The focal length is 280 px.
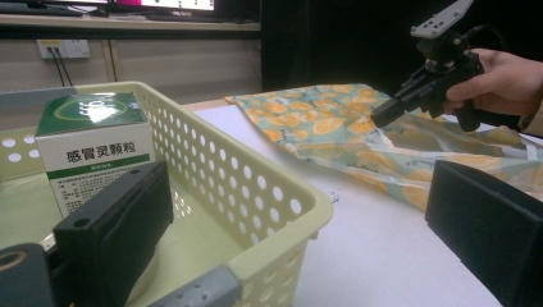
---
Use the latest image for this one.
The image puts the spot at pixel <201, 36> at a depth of 1201 millimeters.
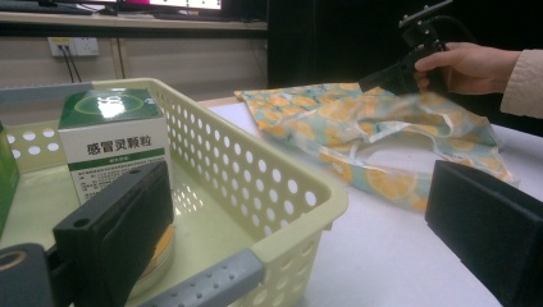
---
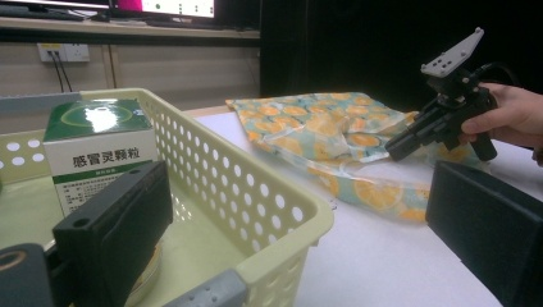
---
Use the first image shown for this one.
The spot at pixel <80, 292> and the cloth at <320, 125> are 394 millimeters apart.
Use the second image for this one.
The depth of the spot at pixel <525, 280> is 62 millimeters.
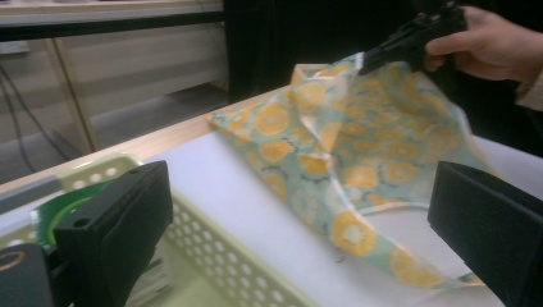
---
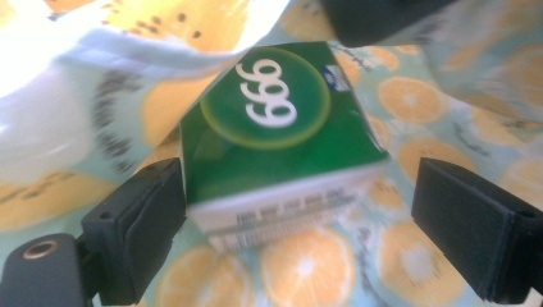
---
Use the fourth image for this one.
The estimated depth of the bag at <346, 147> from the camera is 458 millimeters.
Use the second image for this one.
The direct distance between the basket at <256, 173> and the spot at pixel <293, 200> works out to 38 millimeters.
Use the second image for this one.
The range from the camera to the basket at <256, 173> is 199 millimeters.
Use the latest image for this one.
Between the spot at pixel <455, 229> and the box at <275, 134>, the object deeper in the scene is the box at <275, 134>.
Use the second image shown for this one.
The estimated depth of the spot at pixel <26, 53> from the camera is 1111 millimeters.
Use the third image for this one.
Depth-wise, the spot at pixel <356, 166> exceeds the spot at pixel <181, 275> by 168 millimeters.
